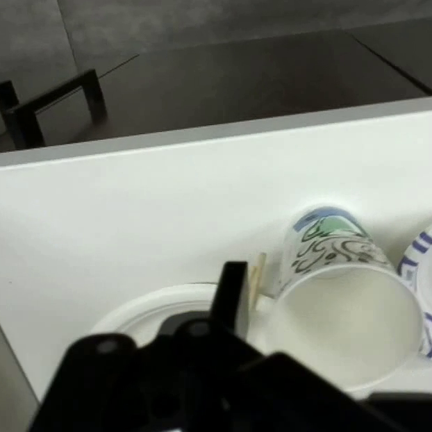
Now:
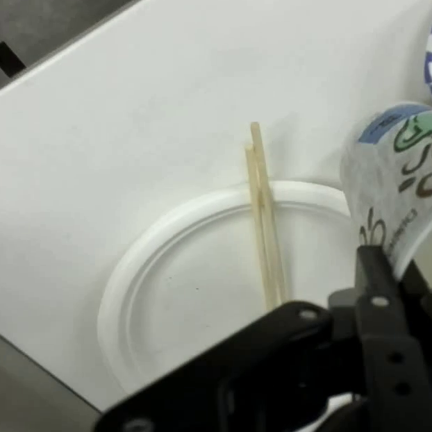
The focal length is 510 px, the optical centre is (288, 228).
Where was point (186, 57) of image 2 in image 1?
[235, 187]
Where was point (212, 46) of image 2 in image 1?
[257, 187]
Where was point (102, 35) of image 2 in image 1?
[183, 151]
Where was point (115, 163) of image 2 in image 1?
[150, 236]
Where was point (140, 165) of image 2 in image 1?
[168, 244]
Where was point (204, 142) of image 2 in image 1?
[222, 246]
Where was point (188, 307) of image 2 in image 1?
hidden
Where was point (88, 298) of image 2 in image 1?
[80, 321]
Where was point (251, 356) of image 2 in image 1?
on the gripper
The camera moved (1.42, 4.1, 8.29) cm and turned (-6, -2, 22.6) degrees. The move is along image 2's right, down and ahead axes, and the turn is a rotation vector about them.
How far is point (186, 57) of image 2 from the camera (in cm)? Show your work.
Match in image 1: (235, 187)
Lens distortion: small
Corrected for the turn = (235, 187) rotated by (6, 2, -22.6) degrees = (230, 155)
Shift in y = 155 − 57 = 98 px
Pixels from centre = 155 − 228 = -73 px
Depth = (focal length × move down − pixels from centre × move ahead) ÷ shift = (510 × 4.1 − (-73) × 8.29) ÷ 98 = (2091 − (-605.17)) ÷ 98 = 2696.17 ÷ 98 = 27.5 cm
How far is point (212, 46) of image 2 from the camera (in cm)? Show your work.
Match in image 1: (257, 187)
Lens distortion: small
Corrected for the turn = (257, 187) rotated by (6, 2, -22.6) degrees = (250, 146)
Shift in y = 146 − 46 = 100 px
Pixels from centre = 146 − 228 = -82 px
Depth = (focal length × move down − pixels from centre × move ahead) ÷ shift = (510 × 4.1 − (-82) × 8.29) ÷ 100 = (2091 − (-679.78)) ÷ 100 = 2770.78 ÷ 100 = 27.7 cm
